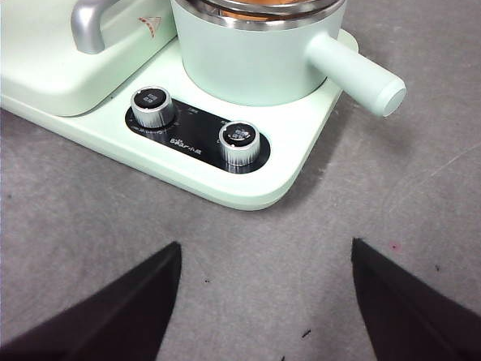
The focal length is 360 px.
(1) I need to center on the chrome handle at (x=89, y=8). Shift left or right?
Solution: My answer: left.
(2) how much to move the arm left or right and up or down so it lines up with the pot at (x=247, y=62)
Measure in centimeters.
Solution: Move the gripper 1.6 centimeters to the left and 4.2 centimeters up.
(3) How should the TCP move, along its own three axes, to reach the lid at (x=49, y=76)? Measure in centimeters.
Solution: It needs 18.1 centimeters to the left, 3.0 centimeters up and 20.9 centimeters forward.
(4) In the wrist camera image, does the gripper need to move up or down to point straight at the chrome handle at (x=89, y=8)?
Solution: Looks like up.
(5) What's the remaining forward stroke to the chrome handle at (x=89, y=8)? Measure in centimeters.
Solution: Still 22.9 centimeters.
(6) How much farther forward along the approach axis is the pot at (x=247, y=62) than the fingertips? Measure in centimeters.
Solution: About 20.8 centimeters, forward only.
